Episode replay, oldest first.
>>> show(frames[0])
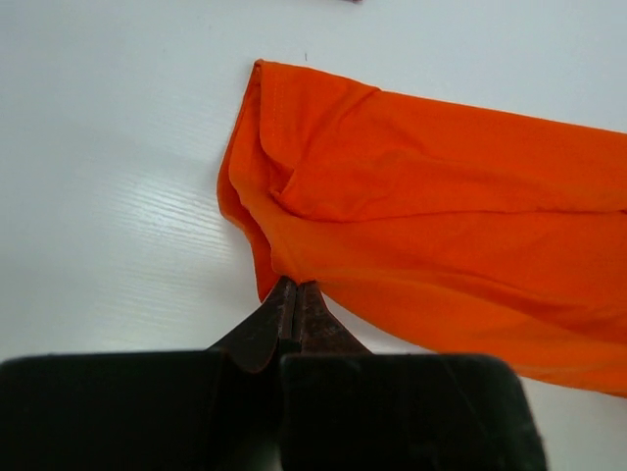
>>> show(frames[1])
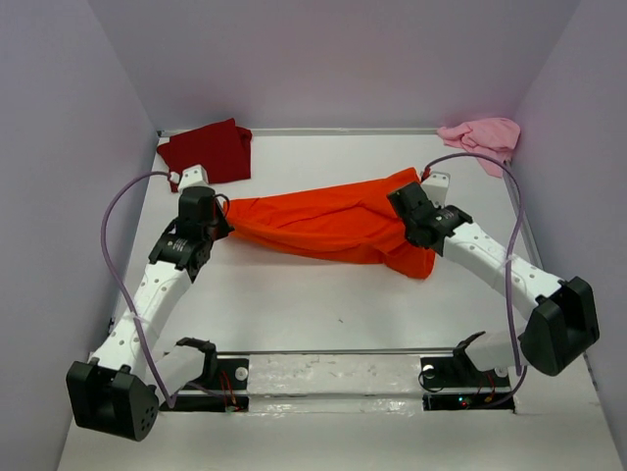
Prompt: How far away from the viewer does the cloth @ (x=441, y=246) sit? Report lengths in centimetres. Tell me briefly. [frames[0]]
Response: Around 34.1 centimeters.

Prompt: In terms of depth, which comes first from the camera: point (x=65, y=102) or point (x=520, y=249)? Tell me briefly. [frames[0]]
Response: Point (x=65, y=102), I think.

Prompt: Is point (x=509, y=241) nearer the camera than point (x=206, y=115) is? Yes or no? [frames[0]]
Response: no

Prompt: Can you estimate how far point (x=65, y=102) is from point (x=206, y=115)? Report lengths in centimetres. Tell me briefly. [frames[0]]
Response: Roughly 10.4 centimeters in a straight line.

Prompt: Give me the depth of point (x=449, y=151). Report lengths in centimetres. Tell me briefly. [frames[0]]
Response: Estimated at 34.7 centimeters.

